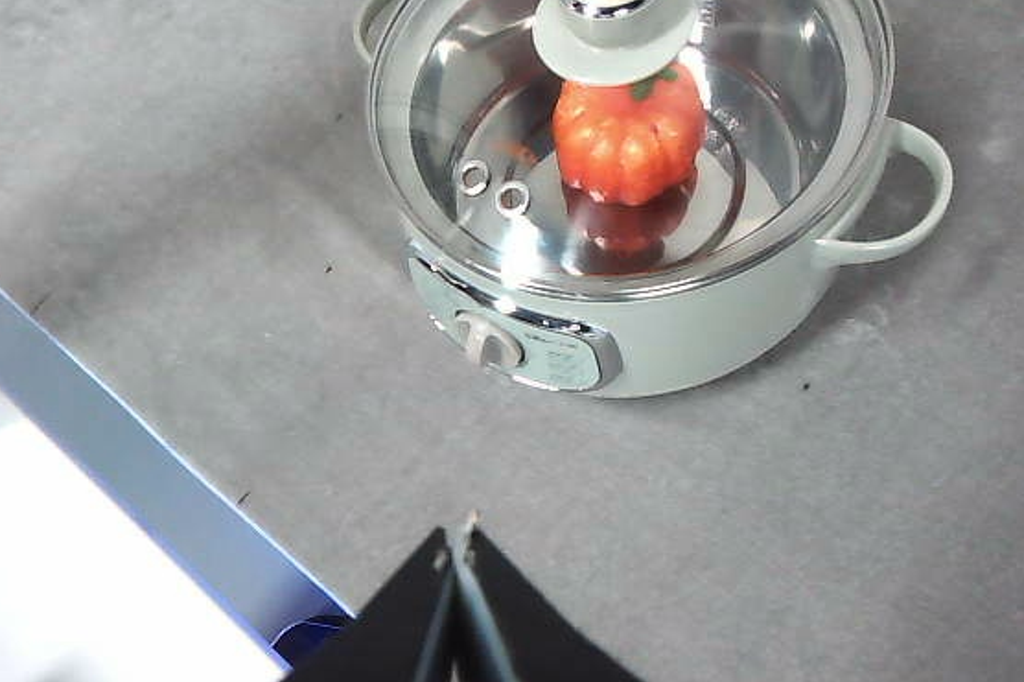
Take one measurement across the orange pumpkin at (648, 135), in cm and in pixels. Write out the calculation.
True size: about 7.5 cm
Edge pixels: (557, 151), (704, 126)
Size in pixels = sqrt((704 - 557)^2 + (151 - 126)^2) = 149 px
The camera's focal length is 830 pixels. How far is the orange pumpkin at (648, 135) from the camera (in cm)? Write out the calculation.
Depth = focal length * true size / size in pixels = 830 * 7.5 / 149 = 41.8 cm
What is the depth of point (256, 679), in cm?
49.9
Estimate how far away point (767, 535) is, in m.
0.43
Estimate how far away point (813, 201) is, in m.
0.35
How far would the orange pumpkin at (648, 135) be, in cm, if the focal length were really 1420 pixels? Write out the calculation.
Depth = focal length * true size / size in pixels = 1420 * 7.5 / 149 = 71.5 cm
